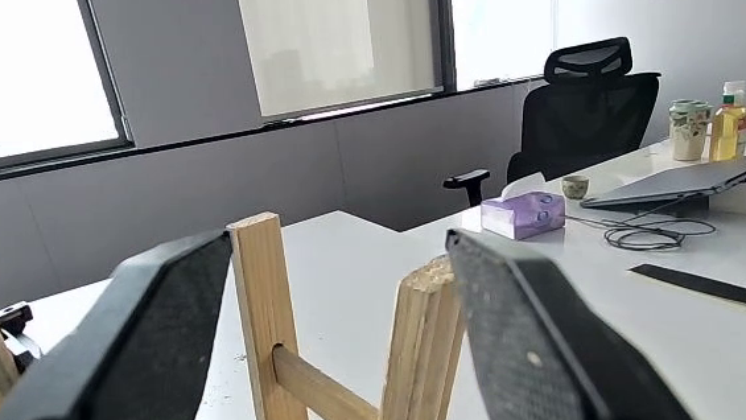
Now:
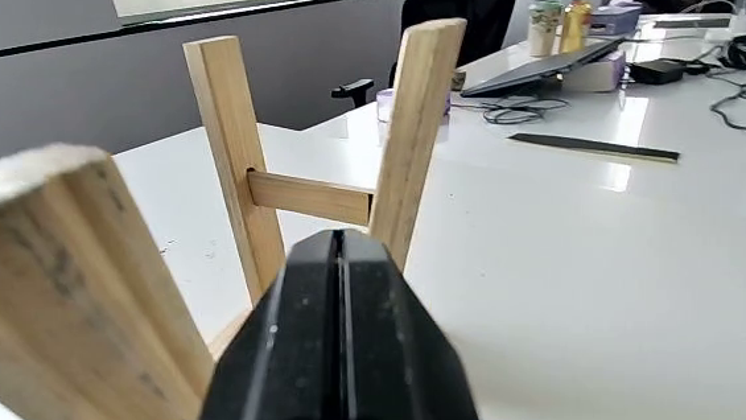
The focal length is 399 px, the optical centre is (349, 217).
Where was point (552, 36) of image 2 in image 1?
[701, 138]
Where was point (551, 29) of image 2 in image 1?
[698, 132]
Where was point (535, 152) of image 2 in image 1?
[667, 293]
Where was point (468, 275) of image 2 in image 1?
out of view
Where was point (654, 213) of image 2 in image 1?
out of view
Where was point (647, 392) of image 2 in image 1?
out of view
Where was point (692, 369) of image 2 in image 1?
out of view
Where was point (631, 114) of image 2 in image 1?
out of view
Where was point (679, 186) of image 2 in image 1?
out of view
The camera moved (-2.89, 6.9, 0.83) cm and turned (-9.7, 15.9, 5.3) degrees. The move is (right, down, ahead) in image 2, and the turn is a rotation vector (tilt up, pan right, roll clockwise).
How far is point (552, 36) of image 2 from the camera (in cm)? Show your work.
In image 1: (701, 138)
Lens distortion: small
With the camera's turn undone = (701, 138) rotated by (9.7, -15.9, -5.3) degrees = (541, 61)
Parallax in y = 61 - 36 = 25 px
Pixels from centre = 61 - 217 = -156 px
Depth = (focal length * move down - pixels from centre * move ahead) / parallax = (399 * 6.9 - (-156) * 0.83) / 25 = (2753.1 - (-129.48)) / 25 = 2882.58 / 25 = 115.3 cm
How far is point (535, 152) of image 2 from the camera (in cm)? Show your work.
In image 1: (667, 293)
Lens distortion: small
With the camera's turn undone = (667, 293) rotated by (9.7, -15.9, -5.3) degrees = (515, 198)
Parallax in y = 198 - 152 = 46 px
Pixels from centre = 198 - 217 = -19 px
Depth = (focal length * move down - pixels from centre * move ahead) / parallax = (399 * 6.9 - (-19) * 0.83) / 46 = (2753.1 - (-15.77)) / 46 = 2768.87 / 46 = 60.2 cm
